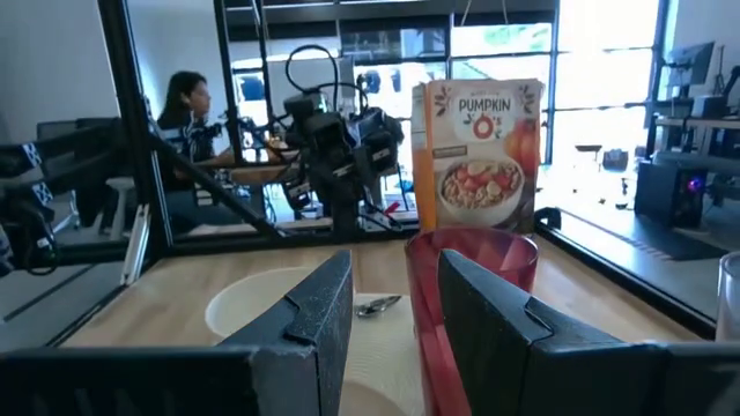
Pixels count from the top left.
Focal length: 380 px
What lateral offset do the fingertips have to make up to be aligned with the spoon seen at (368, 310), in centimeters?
1.5 centimeters to the left
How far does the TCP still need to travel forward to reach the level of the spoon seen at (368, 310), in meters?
about 0.319 meters
